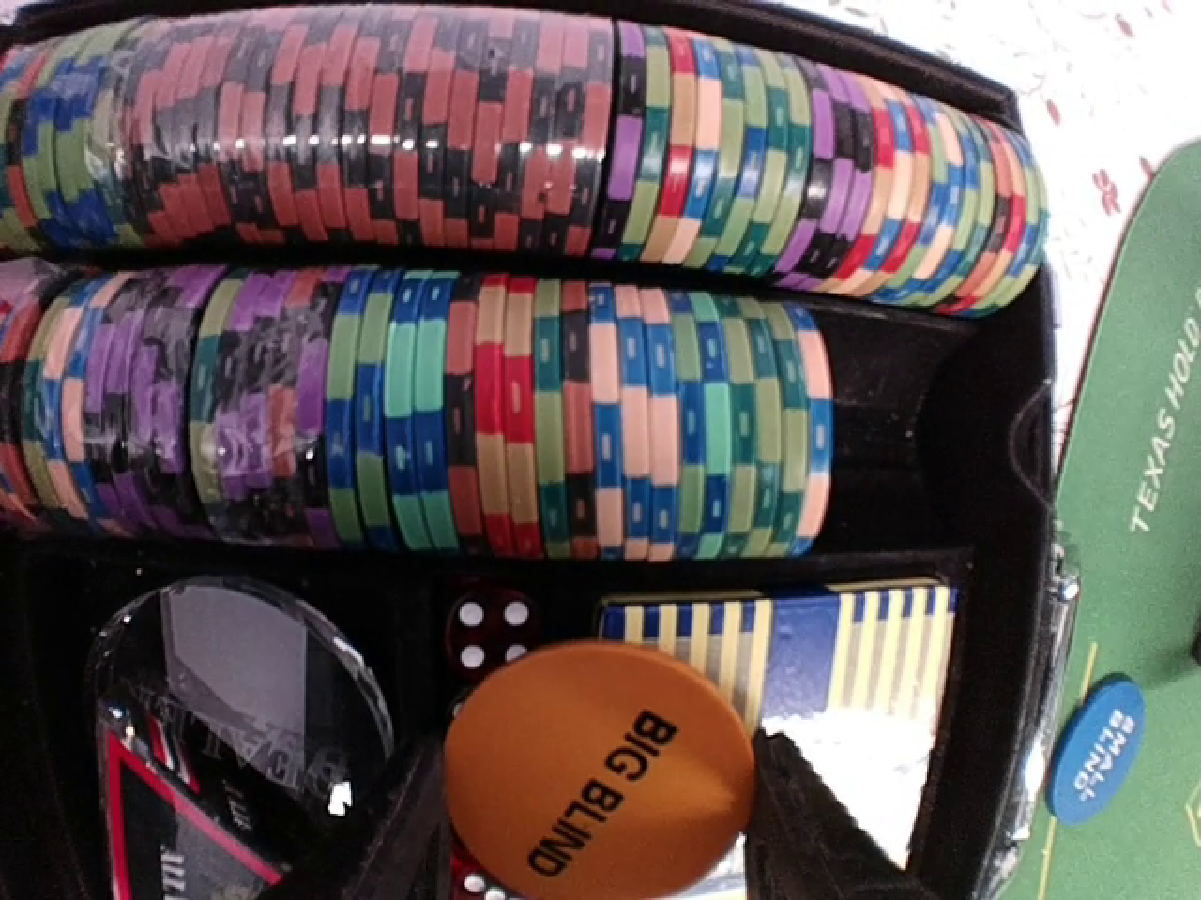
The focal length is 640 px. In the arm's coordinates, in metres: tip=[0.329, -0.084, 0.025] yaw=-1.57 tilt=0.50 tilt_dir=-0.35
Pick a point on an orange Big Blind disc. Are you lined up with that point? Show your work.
Orange Big Blind disc: at (601, 760)
Going straight down, the gripper lands at: (598, 765)
Gap right in the image ≈ -0.001 m
Gap up in the image ≈ 0.005 m
Image right, in the arm's axes = (cos(yaw), sin(yaw)) = (cos(-1.57), sin(-1.57)) = (0.001, -1.000)
Image up, in the arm's axes = (-sin(yaw), cos(yaw)) = (1.000, 0.001)
Move = gap right × image right + gap up × image up = -0.001 × (0.001, -1.000) + 0.005 × (1.000, 0.001) = (0.005, 0.001) m
Target = tip + move = (0.329, -0.084) + (0.005, 0.001) = (0.334, -0.083) m
Distance to move = √(0.005² + 0.001²) = 0.005 m
Lined up (within 0.02 m)? 0.005 < 0.02, so yes
